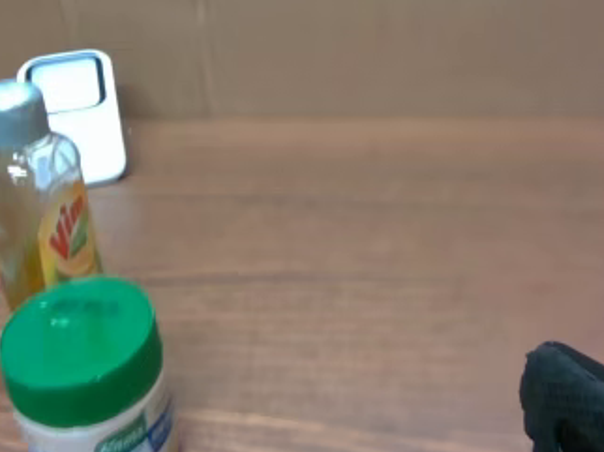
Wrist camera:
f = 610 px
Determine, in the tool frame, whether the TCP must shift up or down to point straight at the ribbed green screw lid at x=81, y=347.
down
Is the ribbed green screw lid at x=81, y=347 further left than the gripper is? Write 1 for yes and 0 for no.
1
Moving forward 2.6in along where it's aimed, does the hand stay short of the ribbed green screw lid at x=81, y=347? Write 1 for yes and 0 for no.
1
